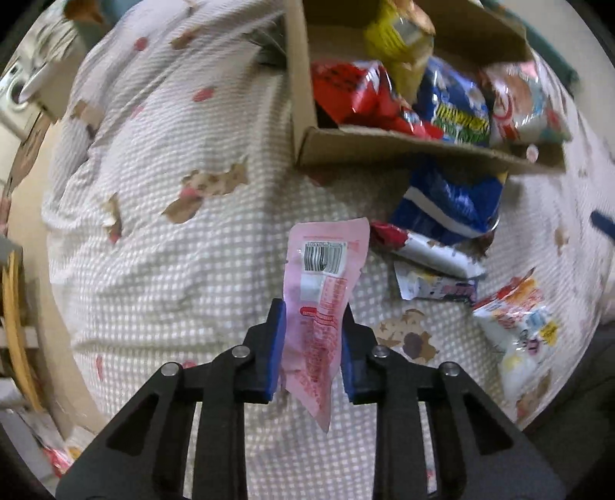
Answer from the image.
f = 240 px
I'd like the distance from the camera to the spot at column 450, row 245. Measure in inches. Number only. 6.2
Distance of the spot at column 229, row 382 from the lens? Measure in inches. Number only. 2.4
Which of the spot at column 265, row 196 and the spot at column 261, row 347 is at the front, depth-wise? spot at column 261, row 347
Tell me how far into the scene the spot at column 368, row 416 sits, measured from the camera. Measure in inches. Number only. 5.4
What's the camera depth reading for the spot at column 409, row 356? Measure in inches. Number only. 5.9
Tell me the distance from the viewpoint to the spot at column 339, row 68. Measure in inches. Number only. 4.9
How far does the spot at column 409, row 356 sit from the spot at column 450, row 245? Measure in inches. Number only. 3.5
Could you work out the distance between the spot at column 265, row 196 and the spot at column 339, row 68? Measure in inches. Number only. 4.1
